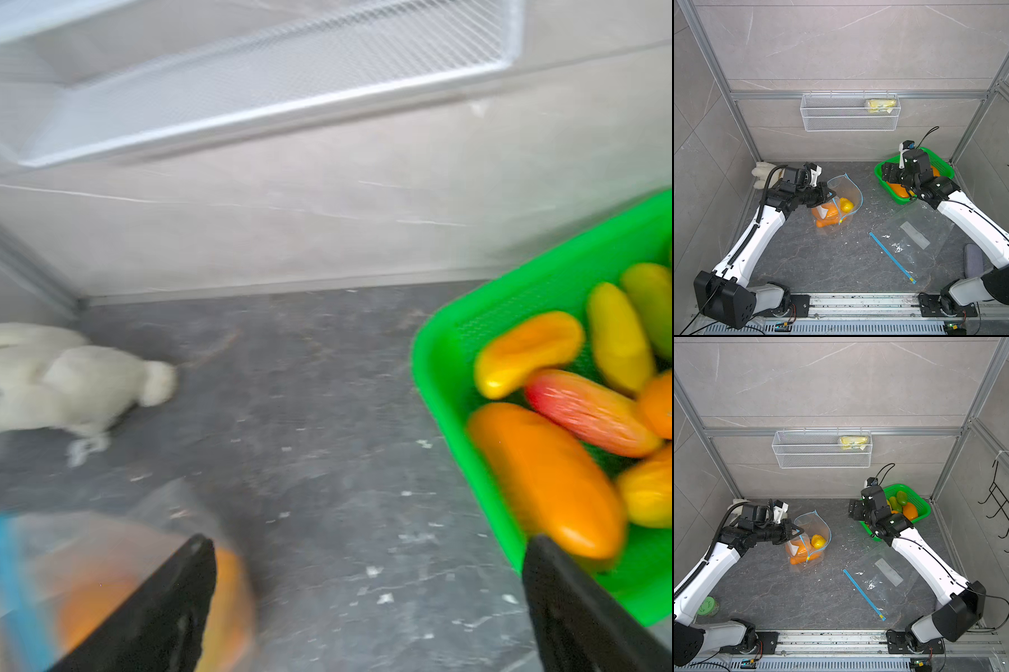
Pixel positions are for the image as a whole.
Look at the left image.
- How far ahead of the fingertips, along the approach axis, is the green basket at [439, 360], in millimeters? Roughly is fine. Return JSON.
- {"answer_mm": 261}
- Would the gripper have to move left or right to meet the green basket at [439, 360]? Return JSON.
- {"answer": "right"}
